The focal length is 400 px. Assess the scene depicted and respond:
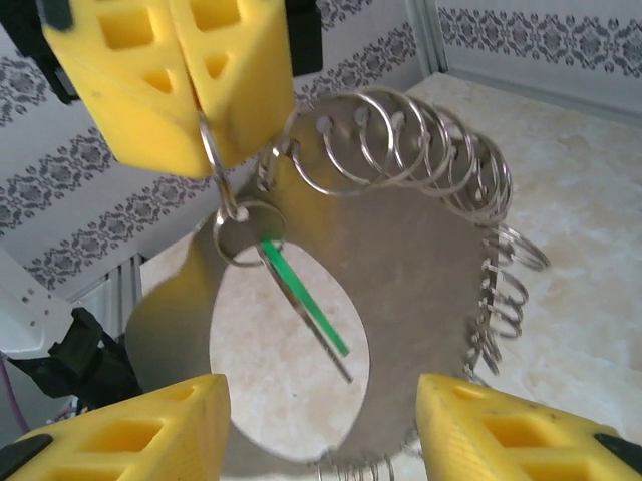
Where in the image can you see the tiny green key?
(302,296)

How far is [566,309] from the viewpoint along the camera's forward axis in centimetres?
37.4

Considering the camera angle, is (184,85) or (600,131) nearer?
(184,85)

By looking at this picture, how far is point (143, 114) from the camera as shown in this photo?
82 mm

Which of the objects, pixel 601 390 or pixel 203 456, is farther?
pixel 601 390

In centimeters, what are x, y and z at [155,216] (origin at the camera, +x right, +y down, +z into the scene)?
(-32.3, -5.4, 77.0)

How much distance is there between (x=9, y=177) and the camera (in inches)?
25.06

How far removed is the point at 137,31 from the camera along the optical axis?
86 mm

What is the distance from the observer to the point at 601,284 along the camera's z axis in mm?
377

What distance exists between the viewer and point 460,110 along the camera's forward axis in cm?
67.2

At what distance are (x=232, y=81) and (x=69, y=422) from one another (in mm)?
71

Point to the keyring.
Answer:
(278, 263)

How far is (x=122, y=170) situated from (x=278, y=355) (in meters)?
0.462

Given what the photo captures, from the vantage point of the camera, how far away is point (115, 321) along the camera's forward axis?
0.663 metres

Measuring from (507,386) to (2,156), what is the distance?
0.771m

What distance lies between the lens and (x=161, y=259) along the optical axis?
2.431ft

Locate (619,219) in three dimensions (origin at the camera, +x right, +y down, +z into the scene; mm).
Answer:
(316, -26, 414)

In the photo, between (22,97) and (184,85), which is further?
(22,97)

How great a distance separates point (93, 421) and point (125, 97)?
0.062 m
